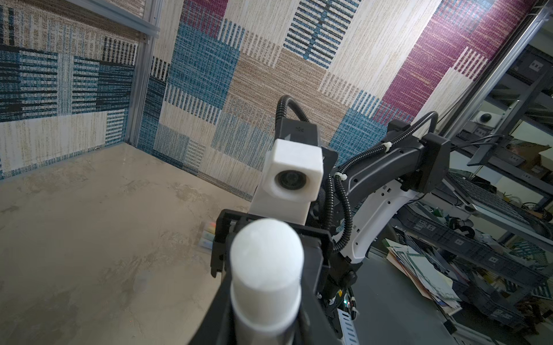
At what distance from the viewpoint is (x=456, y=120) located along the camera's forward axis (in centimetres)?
61.7

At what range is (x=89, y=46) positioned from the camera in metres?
0.50

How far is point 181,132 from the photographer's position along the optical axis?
748 mm

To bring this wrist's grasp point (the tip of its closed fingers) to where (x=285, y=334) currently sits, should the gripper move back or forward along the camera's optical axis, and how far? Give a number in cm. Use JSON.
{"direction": "back", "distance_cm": 2.7}

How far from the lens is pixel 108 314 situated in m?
0.30

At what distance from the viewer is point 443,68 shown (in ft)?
1.95

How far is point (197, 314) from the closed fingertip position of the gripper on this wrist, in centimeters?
35.4

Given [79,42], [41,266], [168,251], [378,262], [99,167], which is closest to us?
[41,266]

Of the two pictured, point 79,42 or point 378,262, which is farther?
point 378,262

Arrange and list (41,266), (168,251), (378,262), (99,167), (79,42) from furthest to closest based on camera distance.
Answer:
(378,262), (99,167), (79,42), (168,251), (41,266)

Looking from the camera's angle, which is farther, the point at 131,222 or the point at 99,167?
the point at 99,167

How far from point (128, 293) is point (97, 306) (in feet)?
0.14

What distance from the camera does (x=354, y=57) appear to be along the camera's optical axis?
1.976ft

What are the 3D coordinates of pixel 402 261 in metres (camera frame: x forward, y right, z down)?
(0.766, 0.544, 0.351)

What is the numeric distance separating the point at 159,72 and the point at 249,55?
32.5 centimetres

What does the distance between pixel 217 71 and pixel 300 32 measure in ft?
0.95

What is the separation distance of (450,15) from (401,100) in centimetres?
22.9

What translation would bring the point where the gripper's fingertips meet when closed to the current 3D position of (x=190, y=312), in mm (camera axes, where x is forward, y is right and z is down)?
(260, -136, 199)

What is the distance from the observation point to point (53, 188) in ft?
1.44

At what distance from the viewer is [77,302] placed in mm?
299

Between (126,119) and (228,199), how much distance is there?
0.47 m

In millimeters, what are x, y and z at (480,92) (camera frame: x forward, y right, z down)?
(584, 649, -209)

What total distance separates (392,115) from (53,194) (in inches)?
37.36

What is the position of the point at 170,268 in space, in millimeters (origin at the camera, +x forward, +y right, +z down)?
(404, -198, 199)

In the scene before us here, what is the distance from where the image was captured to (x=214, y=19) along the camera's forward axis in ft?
2.00

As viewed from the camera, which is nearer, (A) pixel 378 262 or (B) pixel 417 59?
(B) pixel 417 59

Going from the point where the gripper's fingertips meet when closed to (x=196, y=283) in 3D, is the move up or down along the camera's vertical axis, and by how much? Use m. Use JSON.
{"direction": "down", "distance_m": 0.175}
